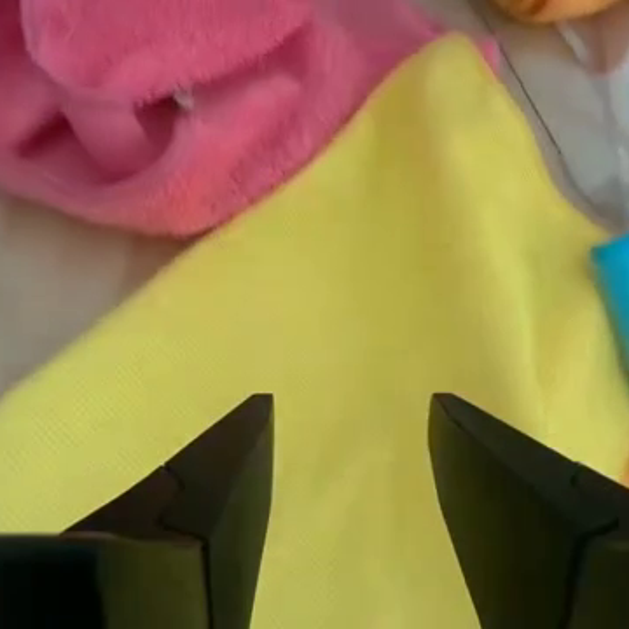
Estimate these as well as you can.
Is the yellow towel @ (393, 287) within a radius of 70 mm around the gripper fingertips?
[A] No [B] Yes
A
Does the extended centerline of the gripper come within 40 mm of the pink towel @ (142, 110)?
[A] No [B] Yes
A
How far forward must the end effector still travel before its fingertips draw level with the pink towel @ (142, 110)?
[A] 452 mm [B] 121 mm [C] 234 mm [D] 871 mm
B
